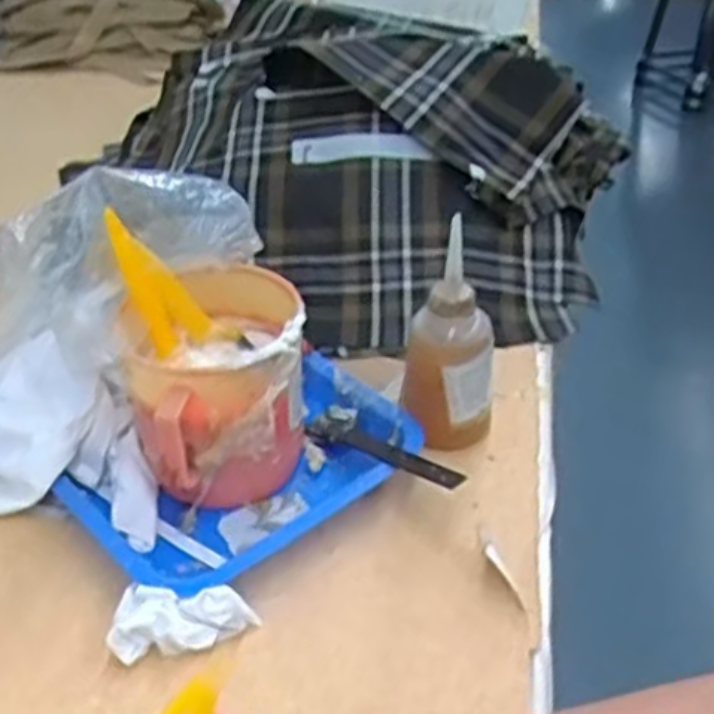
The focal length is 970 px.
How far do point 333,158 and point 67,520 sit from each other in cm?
39.7

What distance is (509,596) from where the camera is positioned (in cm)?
56.7

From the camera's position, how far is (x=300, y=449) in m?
0.68

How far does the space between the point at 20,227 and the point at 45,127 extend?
74.7cm

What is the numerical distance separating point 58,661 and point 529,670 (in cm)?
26.5

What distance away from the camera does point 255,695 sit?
1.752 ft

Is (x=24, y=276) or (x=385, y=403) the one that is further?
(x=385, y=403)

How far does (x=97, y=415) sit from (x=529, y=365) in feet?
1.09

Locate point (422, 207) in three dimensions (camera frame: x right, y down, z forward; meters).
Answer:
(0.057, -0.129, 0.836)

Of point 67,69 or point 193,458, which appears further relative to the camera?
point 67,69

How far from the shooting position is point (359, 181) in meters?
0.85

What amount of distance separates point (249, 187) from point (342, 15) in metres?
0.27

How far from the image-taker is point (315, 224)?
0.84 metres

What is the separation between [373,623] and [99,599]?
16.4cm

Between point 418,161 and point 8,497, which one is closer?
point 8,497

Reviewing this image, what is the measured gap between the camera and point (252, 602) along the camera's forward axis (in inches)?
23.19

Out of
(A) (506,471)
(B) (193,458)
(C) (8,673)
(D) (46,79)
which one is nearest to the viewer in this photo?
(C) (8,673)

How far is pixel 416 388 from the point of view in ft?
2.24

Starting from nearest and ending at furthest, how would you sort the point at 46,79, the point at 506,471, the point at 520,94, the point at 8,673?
the point at 8,673, the point at 506,471, the point at 520,94, the point at 46,79

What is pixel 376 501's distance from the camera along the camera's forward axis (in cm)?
64.6

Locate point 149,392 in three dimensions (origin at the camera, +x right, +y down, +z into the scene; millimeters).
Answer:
(-129, 22, 603)

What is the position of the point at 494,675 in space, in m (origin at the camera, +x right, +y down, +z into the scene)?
(0.074, 0.172, 0.533)

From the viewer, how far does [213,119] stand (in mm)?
925
